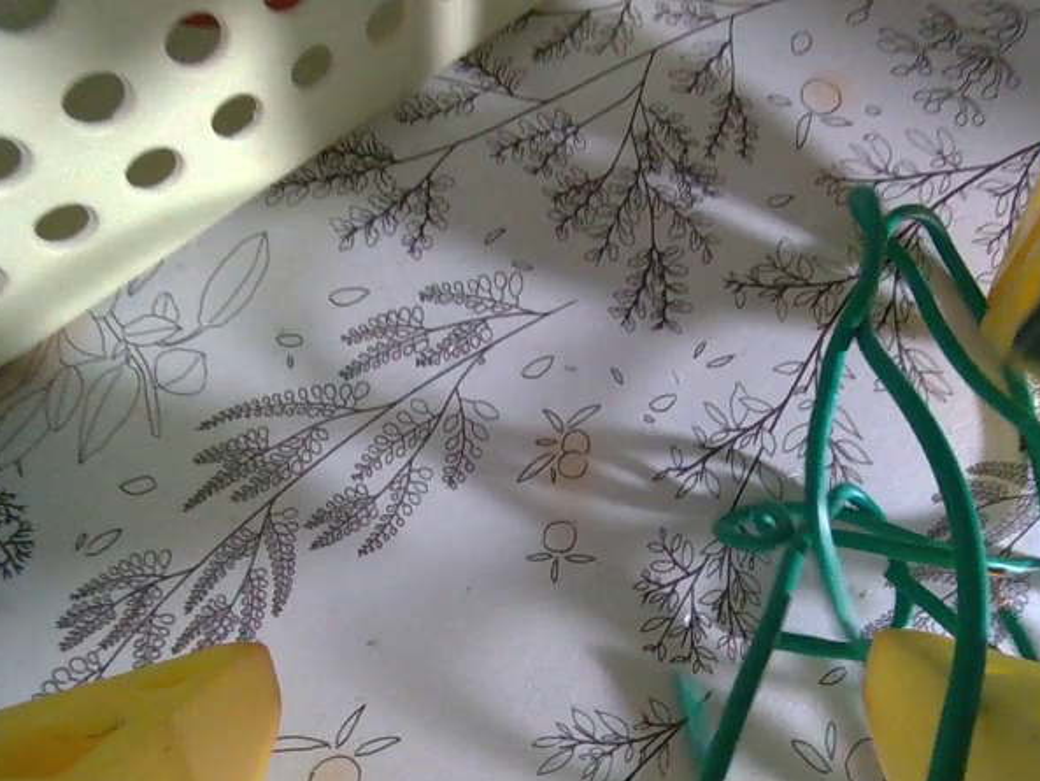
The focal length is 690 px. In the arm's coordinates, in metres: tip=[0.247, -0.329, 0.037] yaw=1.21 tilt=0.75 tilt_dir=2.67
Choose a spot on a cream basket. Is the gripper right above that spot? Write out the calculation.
Cream basket: at (142, 118)
Where the gripper would land: (557, 665)
Error right in the picture ≈ -0.059 m
Error up in the picture ≈ 0.073 m
Picture right, in the arm's axes = (cos(yaw), sin(yaw)) = (cos(1.21), sin(1.21)) = (0.353, 0.936)
Picture up, in the arm's axes = (-sin(yaw), cos(yaw)) = (-0.936, 0.353)
Move = error right × picture right + error up × picture up = -0.059 × (0.353, 0.936) + 0.073 × (-0.936, 0.353) = (-0.089, -0.029) m
Target = tip + move = (0.247, -0.329) + (-0.089, -0.029) = (0.158, -0.358) m
Length of the move = √((-0.089)² + (-0.029)²) = 0.094 m
Lined up (within 0.02 m)? 0.094 ≥ 0.02, so no
